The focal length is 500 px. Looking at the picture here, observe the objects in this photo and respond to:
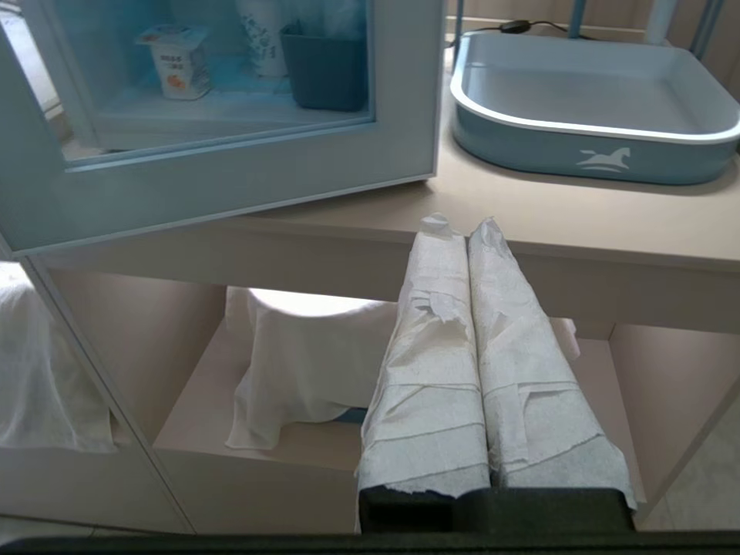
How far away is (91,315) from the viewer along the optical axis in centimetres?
70.1

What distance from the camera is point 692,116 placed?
63.5 cm

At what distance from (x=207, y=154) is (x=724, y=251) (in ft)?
1.577

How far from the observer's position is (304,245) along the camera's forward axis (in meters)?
0.507

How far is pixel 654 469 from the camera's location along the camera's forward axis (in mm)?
739

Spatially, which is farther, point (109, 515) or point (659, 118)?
point (109, 515)

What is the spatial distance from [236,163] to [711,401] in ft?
2.070

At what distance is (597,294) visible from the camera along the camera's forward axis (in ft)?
1.601

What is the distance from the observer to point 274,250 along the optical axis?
518mm

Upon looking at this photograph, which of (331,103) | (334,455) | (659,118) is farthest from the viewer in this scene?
(334,455)

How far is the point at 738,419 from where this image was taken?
4.256 feet

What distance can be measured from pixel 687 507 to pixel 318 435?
3.133 ft

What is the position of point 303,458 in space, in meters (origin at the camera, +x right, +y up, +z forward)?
(-0.108, -0.297, 0.836)

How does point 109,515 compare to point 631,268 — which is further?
point 109,515

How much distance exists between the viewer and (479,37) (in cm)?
77.9

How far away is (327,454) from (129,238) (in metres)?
0.480

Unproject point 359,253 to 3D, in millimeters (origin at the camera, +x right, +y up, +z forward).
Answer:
(-9, 24, 500)

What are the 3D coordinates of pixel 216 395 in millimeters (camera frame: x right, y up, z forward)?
(-275, -212, 935)

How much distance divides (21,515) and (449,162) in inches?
48.14

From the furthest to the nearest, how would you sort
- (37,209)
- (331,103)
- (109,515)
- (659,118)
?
(109,515)
(659,118)
(331,103)
(37,209)

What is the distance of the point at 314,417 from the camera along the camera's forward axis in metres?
0.853

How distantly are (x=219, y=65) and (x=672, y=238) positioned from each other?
0.530 meters

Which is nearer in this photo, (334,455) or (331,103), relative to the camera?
(331,103)
